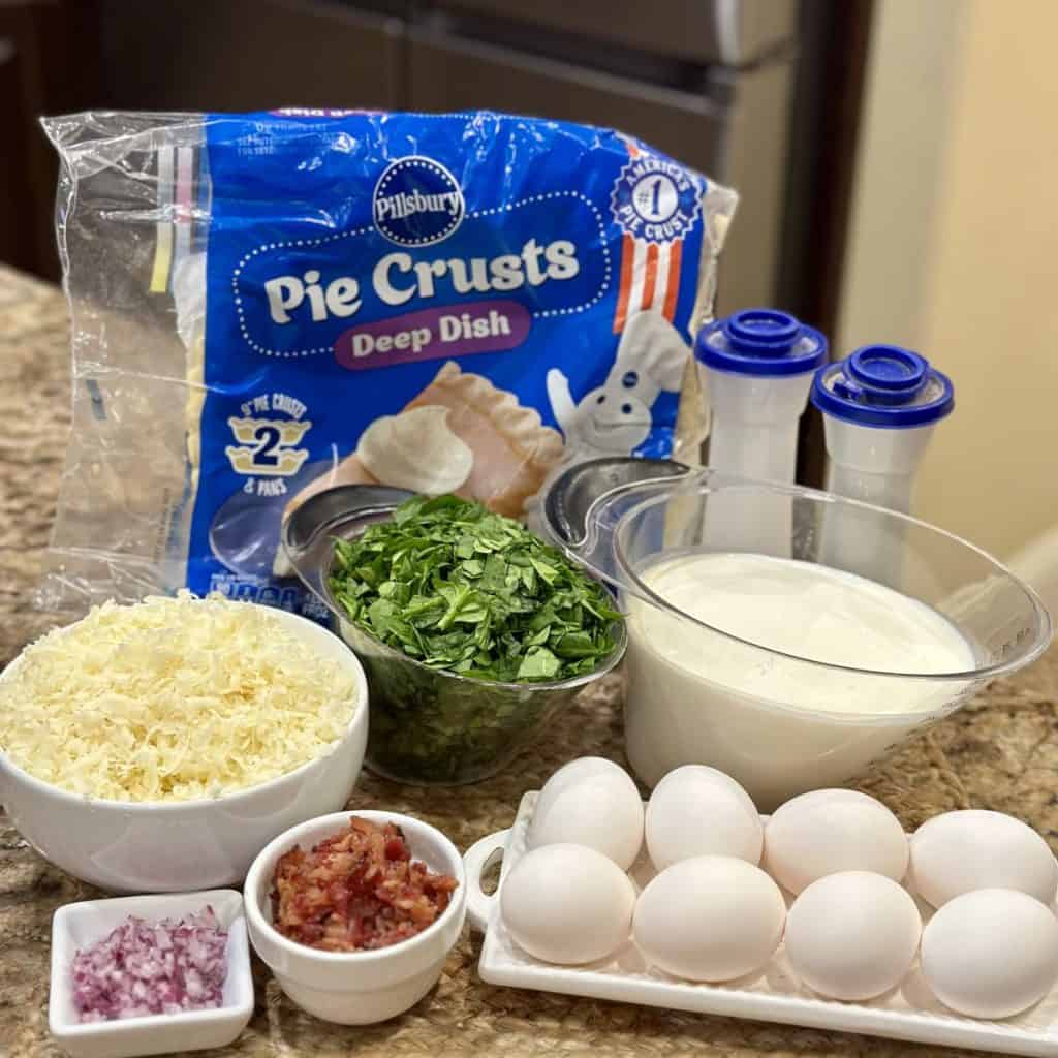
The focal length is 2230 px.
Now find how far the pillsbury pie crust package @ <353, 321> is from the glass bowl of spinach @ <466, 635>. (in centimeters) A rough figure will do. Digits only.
18
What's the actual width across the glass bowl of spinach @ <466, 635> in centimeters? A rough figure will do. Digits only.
11
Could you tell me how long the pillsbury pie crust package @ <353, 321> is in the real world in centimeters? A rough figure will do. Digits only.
29
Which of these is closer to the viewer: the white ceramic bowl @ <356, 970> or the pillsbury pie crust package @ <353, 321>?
white ceramic bowl
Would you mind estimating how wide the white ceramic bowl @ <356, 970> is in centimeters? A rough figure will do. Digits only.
7
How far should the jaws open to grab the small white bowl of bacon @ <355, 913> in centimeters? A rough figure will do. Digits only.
8
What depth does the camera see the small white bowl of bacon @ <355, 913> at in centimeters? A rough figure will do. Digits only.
78
